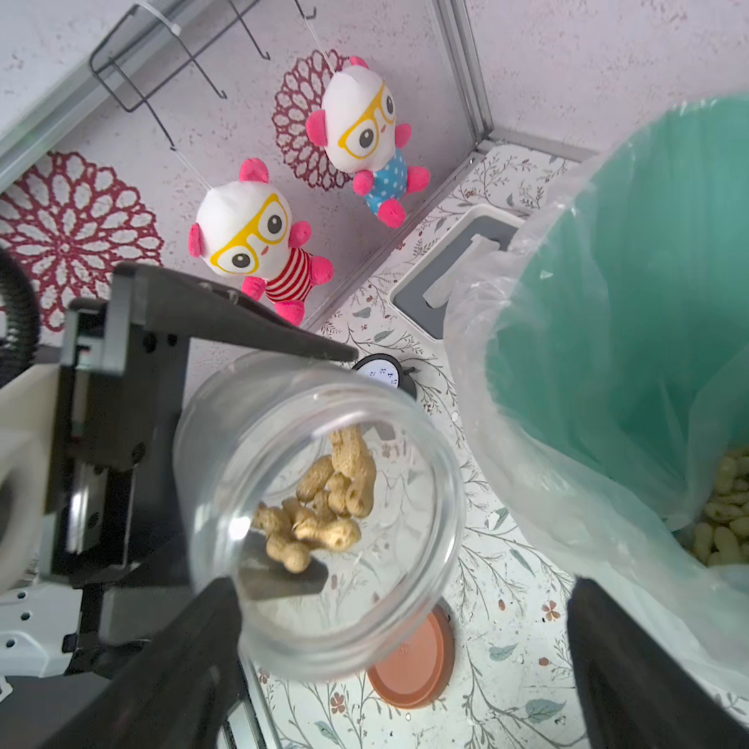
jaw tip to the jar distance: 5.7 centimeters
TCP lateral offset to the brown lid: 0.4 centimeters to the right
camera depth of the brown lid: 36.5 centimeters
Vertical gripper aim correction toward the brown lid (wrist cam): down
